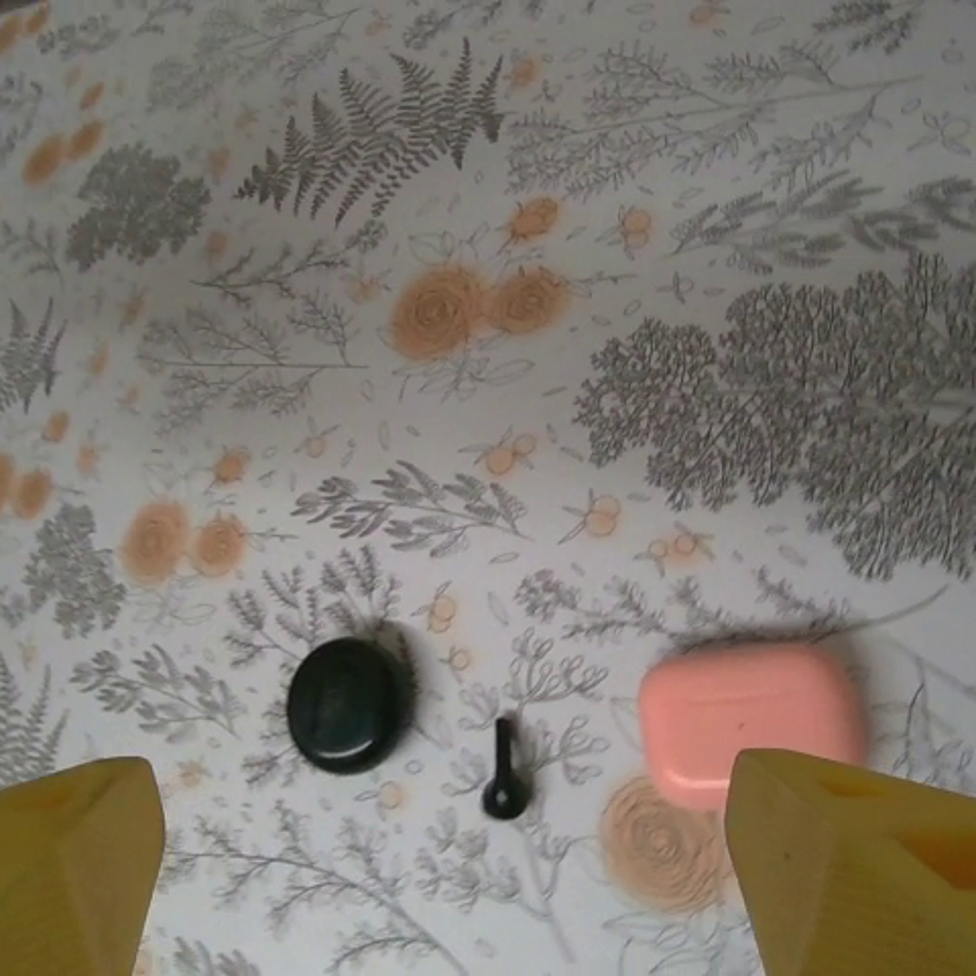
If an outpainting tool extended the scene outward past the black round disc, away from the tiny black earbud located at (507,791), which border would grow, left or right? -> Left
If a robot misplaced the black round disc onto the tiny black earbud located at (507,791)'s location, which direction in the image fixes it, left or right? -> Left
